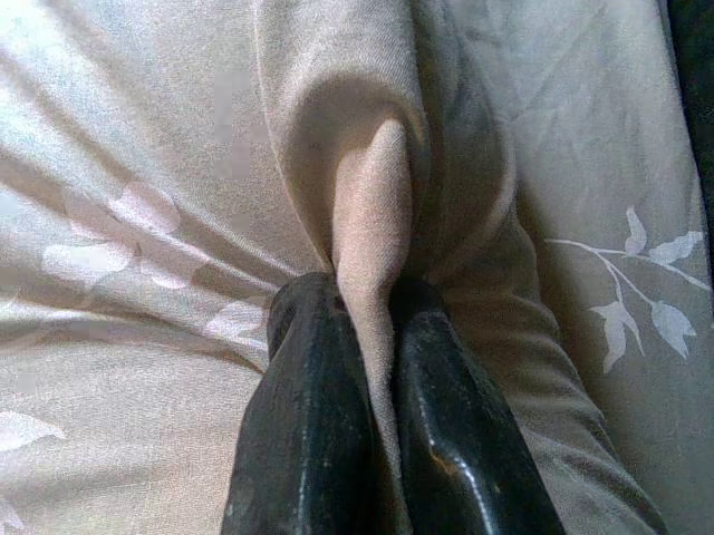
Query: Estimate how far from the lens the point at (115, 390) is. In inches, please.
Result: 4.0 in.
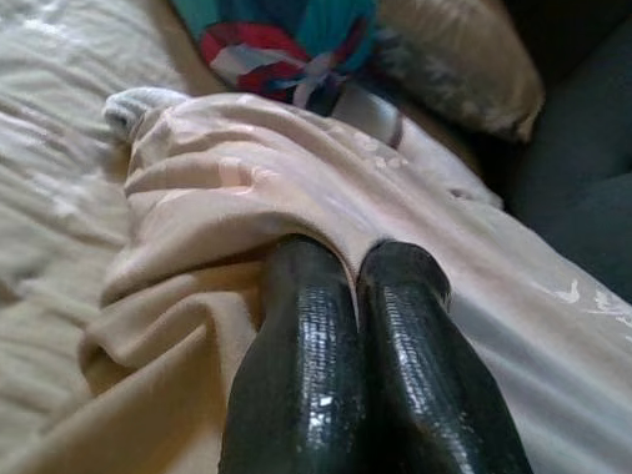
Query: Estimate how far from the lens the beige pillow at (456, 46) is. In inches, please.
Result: 28.8 in.
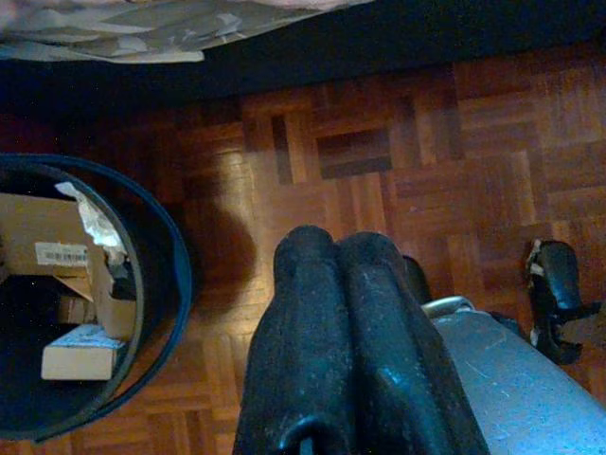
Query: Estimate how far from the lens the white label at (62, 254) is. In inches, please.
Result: 21.1 in.
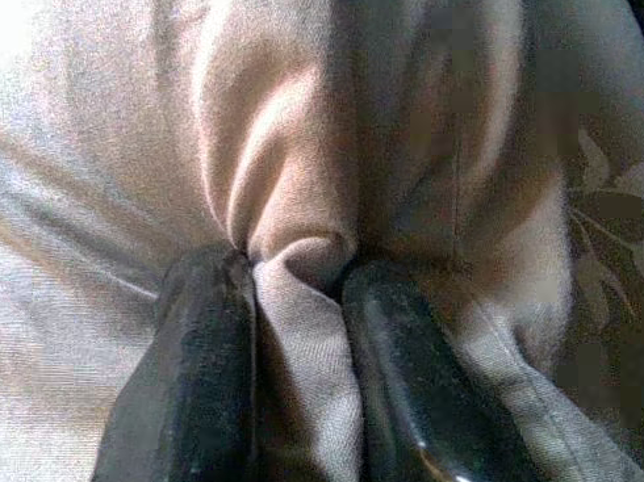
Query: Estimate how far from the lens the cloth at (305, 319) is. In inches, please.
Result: 3.0 in.
